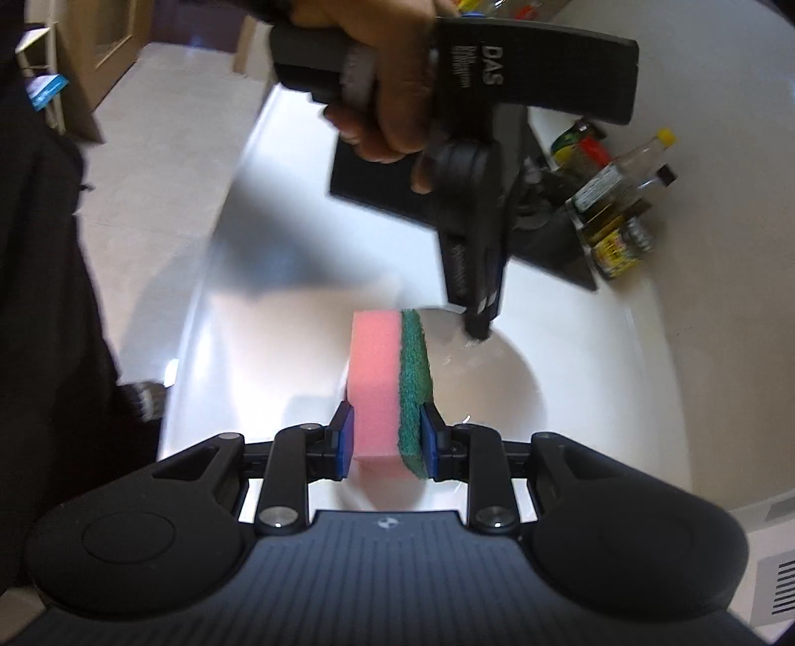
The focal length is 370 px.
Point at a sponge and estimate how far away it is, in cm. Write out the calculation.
Location: (390, 382)
Edge pixels: (347, 394), (432, 394)
Apparent size = 432 - 347 = 85 px
Actual size: about 3.5 cm
Distance from the camera = focal length * actual size / apparent size = 370 * 3.5 / 85 = 15.2 cm
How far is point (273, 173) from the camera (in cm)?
34.6
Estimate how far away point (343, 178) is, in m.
0.375
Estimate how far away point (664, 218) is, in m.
0.486
